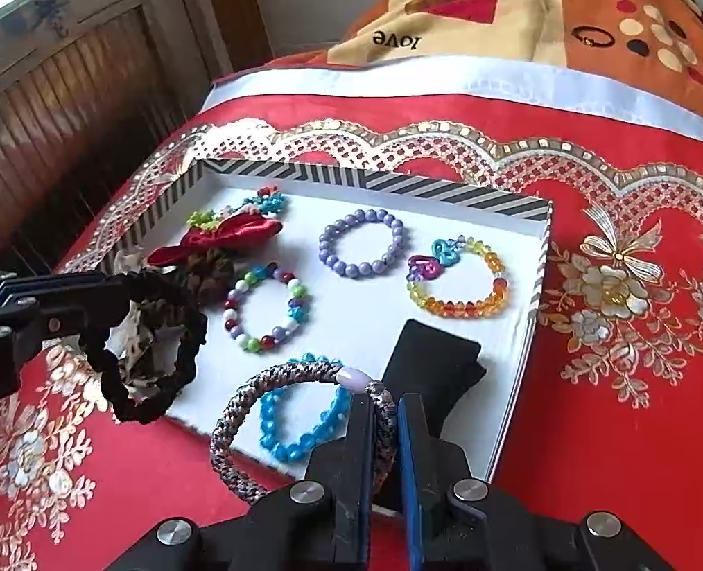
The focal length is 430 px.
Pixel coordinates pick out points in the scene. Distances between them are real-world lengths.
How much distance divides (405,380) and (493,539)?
150 mm

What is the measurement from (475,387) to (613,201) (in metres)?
0.200

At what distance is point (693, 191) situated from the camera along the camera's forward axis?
268 millimetres

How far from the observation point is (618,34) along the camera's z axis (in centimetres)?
35.1

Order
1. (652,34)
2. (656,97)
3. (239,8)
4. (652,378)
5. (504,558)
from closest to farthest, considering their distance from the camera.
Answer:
(504,558), (652,378), (656,97), (652,34), (239,8)

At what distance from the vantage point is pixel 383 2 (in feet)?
1.698

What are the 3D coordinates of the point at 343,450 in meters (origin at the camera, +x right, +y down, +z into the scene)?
(-0.002, 0.038, 0.095)

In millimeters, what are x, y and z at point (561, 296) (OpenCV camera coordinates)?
(141, 7, 263)

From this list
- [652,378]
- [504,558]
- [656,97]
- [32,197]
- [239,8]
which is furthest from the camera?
[239,8]

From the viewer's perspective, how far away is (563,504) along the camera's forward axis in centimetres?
17.8

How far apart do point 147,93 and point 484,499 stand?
733mm

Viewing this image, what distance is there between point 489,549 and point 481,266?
24.5 centimetres

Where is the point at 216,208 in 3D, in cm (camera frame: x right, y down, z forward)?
(-13.1, -7.4, 39.6)

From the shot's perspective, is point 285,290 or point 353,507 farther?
point 285,290

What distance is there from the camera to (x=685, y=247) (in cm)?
26.1

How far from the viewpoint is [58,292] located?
128mm

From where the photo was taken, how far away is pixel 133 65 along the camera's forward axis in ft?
1.814

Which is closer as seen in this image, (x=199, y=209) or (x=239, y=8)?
(x=199, y=209)

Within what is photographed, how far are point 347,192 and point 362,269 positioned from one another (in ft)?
0.281

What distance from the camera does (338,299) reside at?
0.293m

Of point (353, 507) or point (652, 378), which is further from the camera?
point (652, 378)

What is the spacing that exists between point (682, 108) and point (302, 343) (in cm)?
39.9

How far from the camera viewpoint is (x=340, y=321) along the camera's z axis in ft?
0.920
